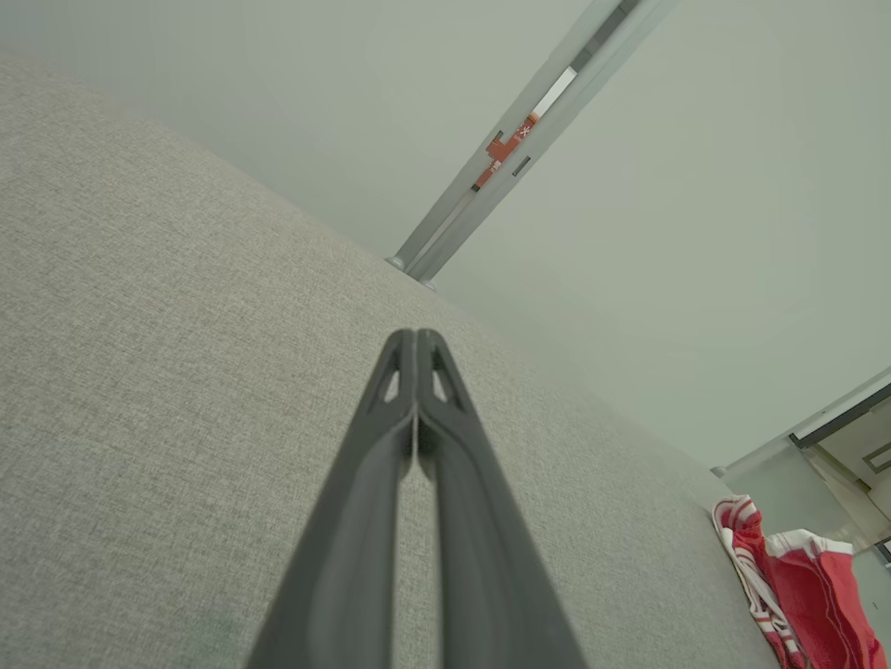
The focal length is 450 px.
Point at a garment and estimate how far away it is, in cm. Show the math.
Pixel: (790, 586)
Endpoints: (749, 607), (852, 563)
Size in the image = √((852 - 749)² + (607 - 563)²) = 112 px
Physical size ≈ 10.0 cm
Distance = focal length × physical size / size in the image = 450 × 10.0 / 112 = 40.2 cm
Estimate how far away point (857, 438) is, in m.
3.39
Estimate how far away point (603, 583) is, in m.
0.29
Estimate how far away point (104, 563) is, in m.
0.15
